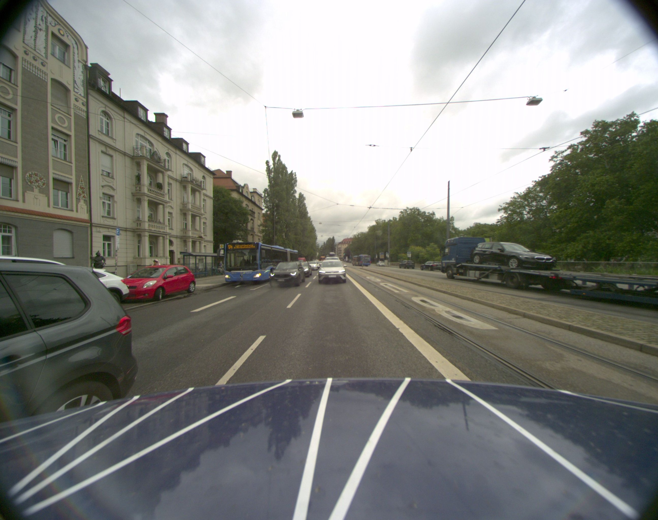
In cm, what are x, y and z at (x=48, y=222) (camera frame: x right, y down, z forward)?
(-2033, -289, 1666)

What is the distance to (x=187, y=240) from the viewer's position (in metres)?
31.5

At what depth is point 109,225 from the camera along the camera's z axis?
2135 cm

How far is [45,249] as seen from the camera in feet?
54.4

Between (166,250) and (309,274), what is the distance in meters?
18.6

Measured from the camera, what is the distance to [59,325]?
79.7 inches

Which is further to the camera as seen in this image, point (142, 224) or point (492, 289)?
point (142, 224)

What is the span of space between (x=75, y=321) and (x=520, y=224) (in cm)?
6058

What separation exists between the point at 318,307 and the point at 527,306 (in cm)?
646

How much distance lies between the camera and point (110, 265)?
70.5ft

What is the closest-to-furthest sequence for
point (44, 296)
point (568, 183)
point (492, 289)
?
point (44, 296) → point (492, 289) → point (568, 183)

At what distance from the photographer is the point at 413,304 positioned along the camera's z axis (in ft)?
26.3

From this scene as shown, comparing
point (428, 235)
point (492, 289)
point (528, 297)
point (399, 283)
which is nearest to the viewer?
point (528, 297)

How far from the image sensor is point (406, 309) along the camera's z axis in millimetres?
7400

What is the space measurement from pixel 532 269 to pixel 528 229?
46.2 meters

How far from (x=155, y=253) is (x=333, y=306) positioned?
91.5 feet

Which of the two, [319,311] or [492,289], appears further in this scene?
[492,289]

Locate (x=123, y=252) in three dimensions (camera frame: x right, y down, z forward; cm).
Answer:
(-2042, -105, 2283)

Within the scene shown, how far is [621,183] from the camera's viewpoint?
3449cm

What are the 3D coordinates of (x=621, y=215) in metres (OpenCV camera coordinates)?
(39.80, -6.45, 31.54)

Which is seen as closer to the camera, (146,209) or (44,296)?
(44,296)

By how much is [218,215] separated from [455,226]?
66373mm

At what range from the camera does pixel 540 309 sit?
6.60m
